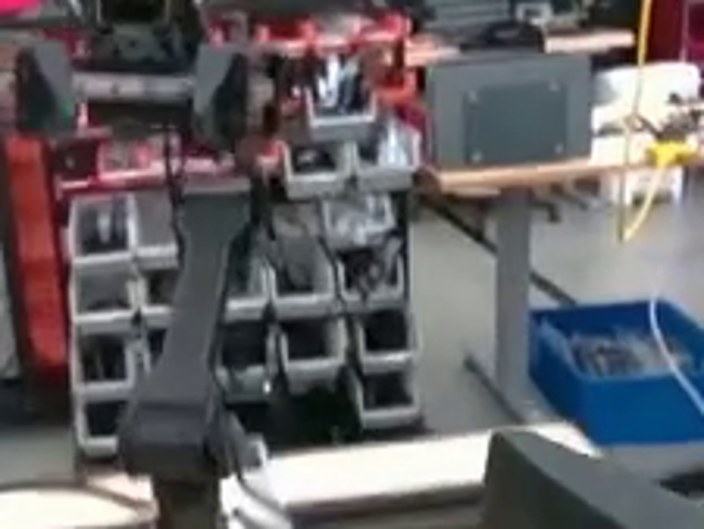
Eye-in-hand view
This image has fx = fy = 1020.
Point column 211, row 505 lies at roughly 80.4 centimetres from the camera.
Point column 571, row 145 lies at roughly 247.8 centimetres from the camera.
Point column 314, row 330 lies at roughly 245.8 centimetres from the camera.
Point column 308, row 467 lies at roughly 94.7 centimetres from the camera.
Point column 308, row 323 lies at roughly 244.9 centimetres from the camera.
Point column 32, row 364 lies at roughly 270.1 centimetres from the camera.
